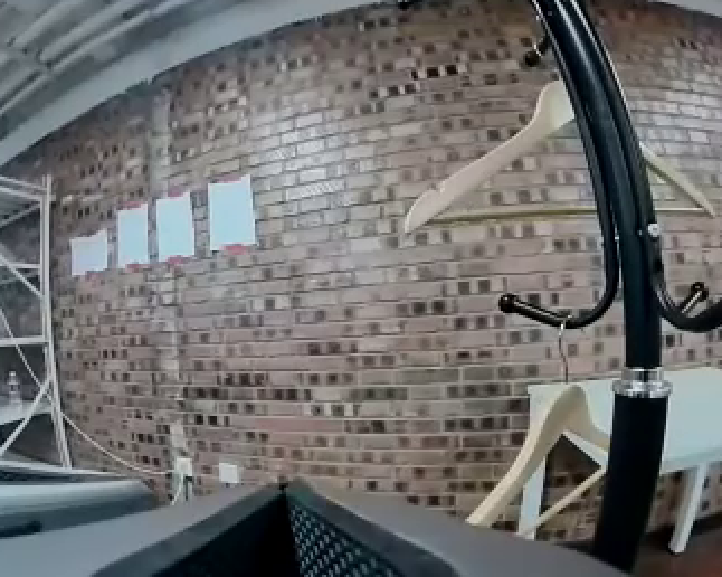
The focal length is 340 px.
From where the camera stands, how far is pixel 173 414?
4.105 feet

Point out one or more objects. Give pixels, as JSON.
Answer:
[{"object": "rack", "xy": [604, 157]}]

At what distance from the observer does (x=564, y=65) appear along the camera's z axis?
0.280 metres

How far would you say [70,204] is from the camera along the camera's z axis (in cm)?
138.4

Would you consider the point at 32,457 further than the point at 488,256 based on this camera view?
Yes

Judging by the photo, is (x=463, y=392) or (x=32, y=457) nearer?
(x=463, y=392)

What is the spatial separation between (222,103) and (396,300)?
1121mm

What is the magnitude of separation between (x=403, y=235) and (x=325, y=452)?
2.770 ft

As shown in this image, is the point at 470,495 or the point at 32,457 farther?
the point at 32,457

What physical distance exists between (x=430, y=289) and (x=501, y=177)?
46.5 centimetres

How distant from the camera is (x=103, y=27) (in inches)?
43.81

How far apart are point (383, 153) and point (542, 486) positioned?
4.209 feet

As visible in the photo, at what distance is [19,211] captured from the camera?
54.58 inches

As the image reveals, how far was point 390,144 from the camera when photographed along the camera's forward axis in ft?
3.995

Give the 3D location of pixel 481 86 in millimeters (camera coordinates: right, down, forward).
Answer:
(474, -758, 1188)

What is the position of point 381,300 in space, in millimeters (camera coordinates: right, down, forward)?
(71, 42, 1190)

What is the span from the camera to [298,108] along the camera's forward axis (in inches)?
49.86

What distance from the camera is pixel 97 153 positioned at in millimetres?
1378
